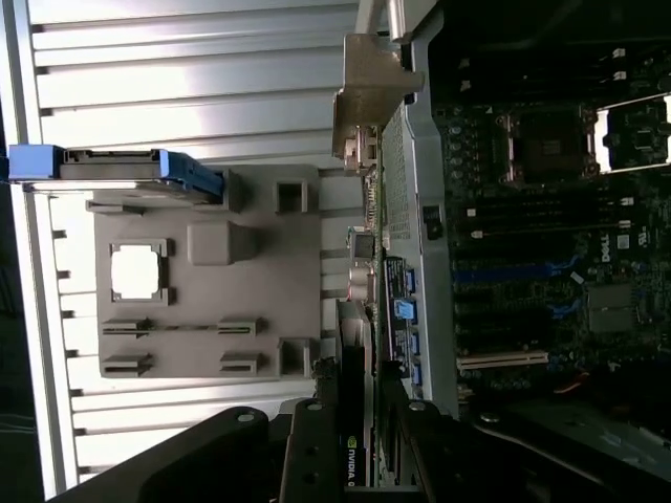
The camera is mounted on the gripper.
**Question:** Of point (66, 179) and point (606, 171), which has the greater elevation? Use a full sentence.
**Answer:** The one that's higher is point (66, 179).

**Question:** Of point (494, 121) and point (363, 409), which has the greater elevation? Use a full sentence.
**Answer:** The one that's higher is point (363, 409).

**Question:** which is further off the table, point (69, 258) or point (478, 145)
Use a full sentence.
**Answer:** Of point (69, 258) and point (478, 145), point (478, 145) is higher.

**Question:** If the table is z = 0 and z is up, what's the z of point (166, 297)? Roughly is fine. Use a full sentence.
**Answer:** Measured up from the table, point (166, 297) is at 2 centimetres.

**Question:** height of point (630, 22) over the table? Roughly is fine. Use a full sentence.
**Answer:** Relative to the table, the height of point (630, 22) is 5 centimetres.

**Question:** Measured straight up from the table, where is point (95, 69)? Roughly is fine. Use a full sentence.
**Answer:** Measured up from the table, point (95, 69) is at 0 centimetres.

